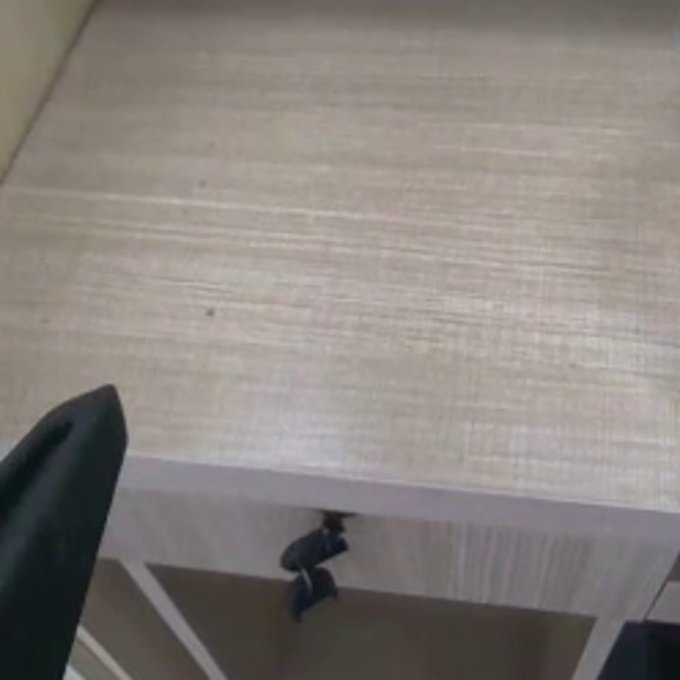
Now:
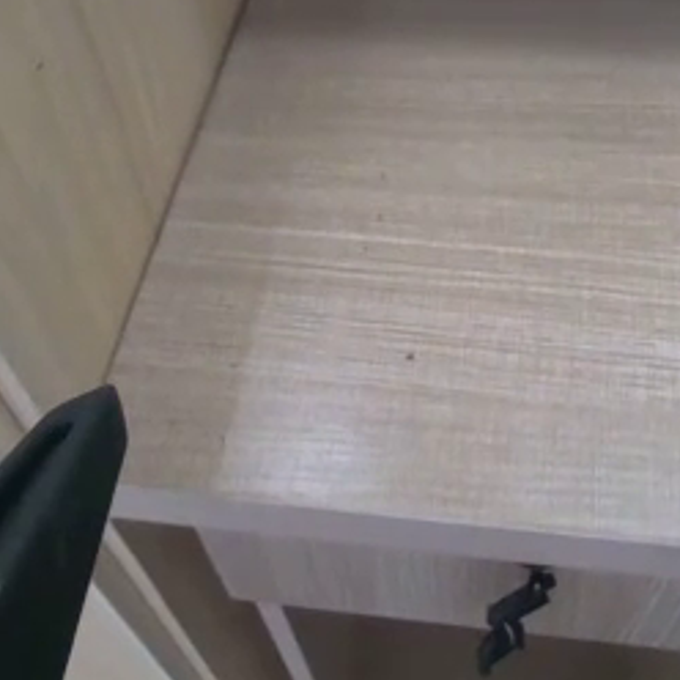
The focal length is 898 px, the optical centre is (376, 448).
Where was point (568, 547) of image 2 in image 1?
[342, 490]
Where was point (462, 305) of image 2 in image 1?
[267, 265]
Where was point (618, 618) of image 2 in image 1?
[438, 571]
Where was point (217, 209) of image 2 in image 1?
[51, 177]
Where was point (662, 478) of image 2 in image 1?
[431, 424]
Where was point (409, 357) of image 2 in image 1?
[210, 313]
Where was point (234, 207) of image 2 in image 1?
[67, 174]
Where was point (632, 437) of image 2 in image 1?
[408, 386]
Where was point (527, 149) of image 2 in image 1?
[352, 119]
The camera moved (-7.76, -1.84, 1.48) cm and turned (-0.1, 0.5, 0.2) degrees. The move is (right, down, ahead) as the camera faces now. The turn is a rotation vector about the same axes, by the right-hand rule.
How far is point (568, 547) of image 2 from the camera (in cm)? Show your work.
In image 1: (342, 490)
Lens distortion: small
Corrected for the turn = (342, 490) rotated by (0.1, -0.5, -0.2) degrees = (334, 489)
Disparity in x = 334 - 568 = -234 px
Pixels from centre = 334 - 376 = -42 px
Depth = (focal length * move right - pixels from centre * move ahead) / disparity = (898 * (-7.76) - (-42) * 1.48) / (-234) = (-6968.48 - (-62.16)) / (-234) = -6906.32 / (-234) = 29.5 cm
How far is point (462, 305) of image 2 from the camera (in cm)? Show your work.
In image 1: (267, 265)
Lens distortion: small
Corrected for the turn = (267, 265) rotated by (0.1, -0.5, -0.2) degrees = (258, 264)
Disparity in x = 258 - 462 = -204 px
Pixels from centre = 258 - 376 = -118 px
Depth = (focal length * move right - pixels from centre * move ahead) / disparity = (898 * (-7.76) - (-118) * 1.48) / (-204) = (-6968.48 - (-174.64)) / (-204) = -6793.84 / (-204) = 33.3 cm
